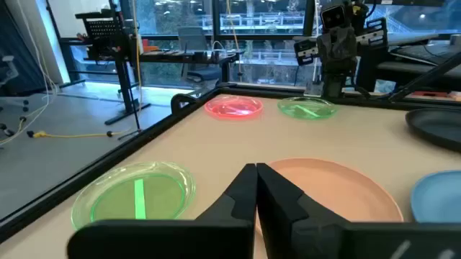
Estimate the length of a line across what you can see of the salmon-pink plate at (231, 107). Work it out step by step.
Actual size ≈ 16.0 cm
Edges: (204, 107), (262, 107)
Apparent size = 262 − 204 = 58 px
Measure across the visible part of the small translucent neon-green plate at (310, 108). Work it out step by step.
Actual size ≈ 14.9 cm
Edges: (279, 108), (336, 108)
Apparent size = 336 − 279 = 57 px
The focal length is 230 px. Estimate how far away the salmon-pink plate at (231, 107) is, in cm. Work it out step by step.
Distance from the camera = focal length × actual size / apparent size = 230 × 16.0 / 58 = 63.4 cm
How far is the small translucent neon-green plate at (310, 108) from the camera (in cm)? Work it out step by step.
Distance from the camera = focal length × actual size / apparent size = 230 × 14.9 / 57 = 60.1 cm
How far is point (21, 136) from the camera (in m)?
2.613
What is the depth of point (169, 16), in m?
3.457
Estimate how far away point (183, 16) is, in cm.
343.0
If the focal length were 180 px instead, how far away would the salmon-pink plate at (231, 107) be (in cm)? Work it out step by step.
Distance from the camera = focal length × actual size / apparent size = 180 × 16.0 / 58 = 49.7 cm
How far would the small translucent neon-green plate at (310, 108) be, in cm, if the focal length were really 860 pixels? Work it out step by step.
Distance from the camera = focal length × actual size / apparent size = 860 × 14.9 / 57 = 224.8 cm
